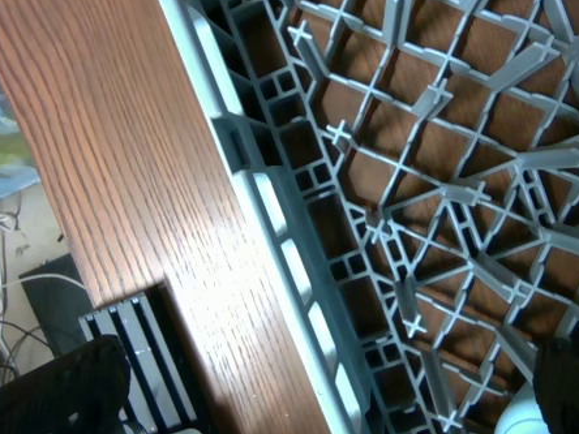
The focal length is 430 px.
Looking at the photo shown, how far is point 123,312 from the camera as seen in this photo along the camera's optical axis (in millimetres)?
338

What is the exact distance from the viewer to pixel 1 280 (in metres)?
1.405

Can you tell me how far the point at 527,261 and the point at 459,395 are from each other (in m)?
0.108

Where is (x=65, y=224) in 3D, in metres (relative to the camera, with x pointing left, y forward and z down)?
(0.180, 0.358, 0.006)

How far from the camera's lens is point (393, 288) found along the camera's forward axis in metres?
0.295

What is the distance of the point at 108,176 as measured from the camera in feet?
1.134

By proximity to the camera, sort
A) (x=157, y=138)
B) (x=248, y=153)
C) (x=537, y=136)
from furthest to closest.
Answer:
(x=157, y=138) → (x=537, y=136) → (x=248, y=153)

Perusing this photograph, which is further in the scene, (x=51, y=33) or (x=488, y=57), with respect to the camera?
(x=51, y=33)

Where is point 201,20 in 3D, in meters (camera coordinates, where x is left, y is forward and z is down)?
(0.050, 0.247, -0.113)

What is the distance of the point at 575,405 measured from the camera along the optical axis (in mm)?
75

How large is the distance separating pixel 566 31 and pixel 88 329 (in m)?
0.403

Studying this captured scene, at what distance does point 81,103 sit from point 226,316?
202 mm

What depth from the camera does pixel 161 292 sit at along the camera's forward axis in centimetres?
34.5

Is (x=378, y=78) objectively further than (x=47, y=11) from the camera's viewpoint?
No

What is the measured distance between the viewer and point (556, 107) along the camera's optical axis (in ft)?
0.846

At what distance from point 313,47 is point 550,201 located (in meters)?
0.190

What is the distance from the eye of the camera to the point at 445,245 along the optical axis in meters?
0.285
